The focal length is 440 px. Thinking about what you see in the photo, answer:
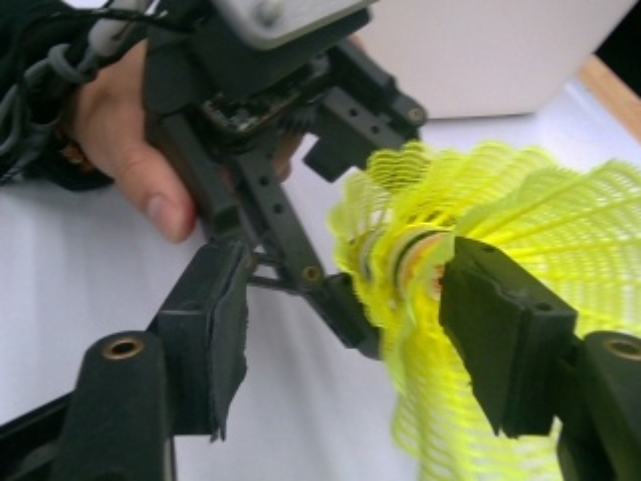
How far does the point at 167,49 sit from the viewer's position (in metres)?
0.141

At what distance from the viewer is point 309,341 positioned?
22.7 cm

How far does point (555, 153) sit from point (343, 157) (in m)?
0.260

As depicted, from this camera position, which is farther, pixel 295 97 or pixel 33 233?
pixel 33 233

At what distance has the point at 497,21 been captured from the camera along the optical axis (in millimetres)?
277

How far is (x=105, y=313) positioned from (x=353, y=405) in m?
0.130

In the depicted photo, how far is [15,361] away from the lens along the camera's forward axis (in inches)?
7.50

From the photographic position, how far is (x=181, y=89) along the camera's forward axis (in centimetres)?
14.1

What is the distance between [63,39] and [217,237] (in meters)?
0.117

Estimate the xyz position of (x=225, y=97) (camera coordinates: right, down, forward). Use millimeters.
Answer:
(-31, -47, 143)

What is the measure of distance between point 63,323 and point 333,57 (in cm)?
17.4

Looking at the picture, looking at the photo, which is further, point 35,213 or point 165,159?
point 35,213

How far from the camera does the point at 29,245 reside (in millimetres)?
222

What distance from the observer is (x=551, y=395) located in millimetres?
68

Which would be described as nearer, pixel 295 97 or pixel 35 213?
pixel 295 97

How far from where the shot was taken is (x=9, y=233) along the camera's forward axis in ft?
0.732

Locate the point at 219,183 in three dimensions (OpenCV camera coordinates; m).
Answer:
(-0.033, -0.018, 0.140)

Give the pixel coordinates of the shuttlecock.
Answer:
[505, 241]
